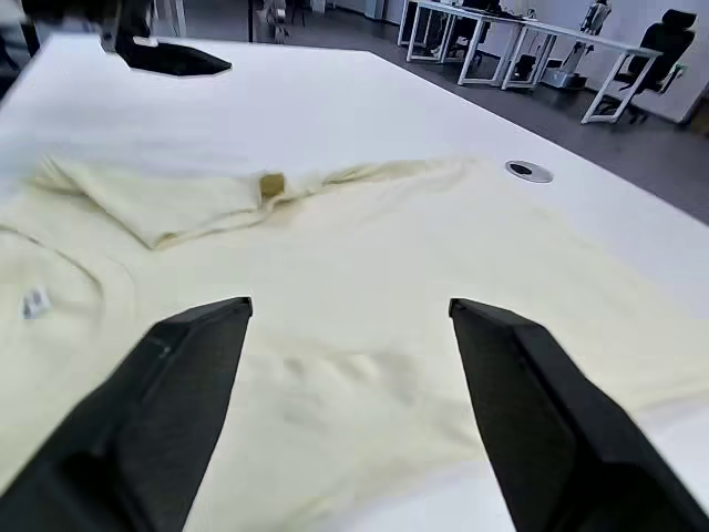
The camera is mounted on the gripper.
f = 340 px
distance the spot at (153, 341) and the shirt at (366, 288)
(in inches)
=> Just about 6.7 in.
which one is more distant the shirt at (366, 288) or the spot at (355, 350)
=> The shirt at (366, 288).
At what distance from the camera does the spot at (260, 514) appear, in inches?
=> 4.8 in.
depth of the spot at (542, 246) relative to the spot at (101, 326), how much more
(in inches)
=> The gap is 5.0 in.
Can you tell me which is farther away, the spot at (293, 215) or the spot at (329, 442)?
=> The spot at (293, 215) is the farther one.
